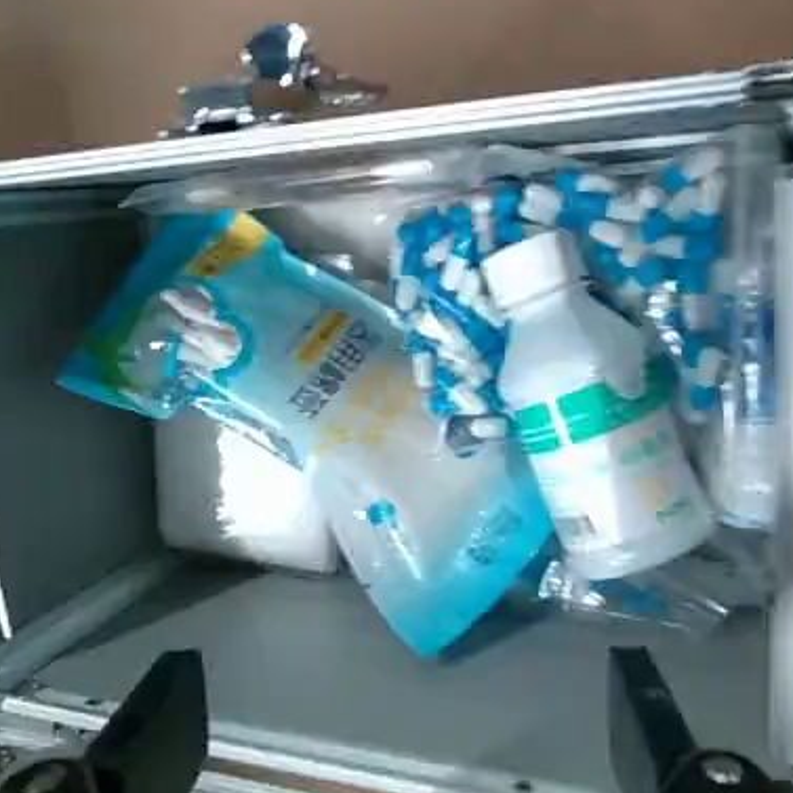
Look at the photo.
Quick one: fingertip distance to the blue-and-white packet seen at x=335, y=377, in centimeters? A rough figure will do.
It measures 13 cm.
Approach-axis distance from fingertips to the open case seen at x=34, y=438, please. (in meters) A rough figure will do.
The open case seen at x=34, y=438: 0.11 m.
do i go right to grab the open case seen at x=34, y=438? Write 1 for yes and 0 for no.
0
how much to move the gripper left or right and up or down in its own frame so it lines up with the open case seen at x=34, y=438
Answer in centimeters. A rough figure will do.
Aligning the claw with the open case seen at x=34, y=438 in the tool frame takes 13 cm to the left and 2 cm up.
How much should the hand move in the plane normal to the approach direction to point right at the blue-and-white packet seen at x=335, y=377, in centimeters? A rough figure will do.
The gripper should go 3 cm to the left and 4 cm up.
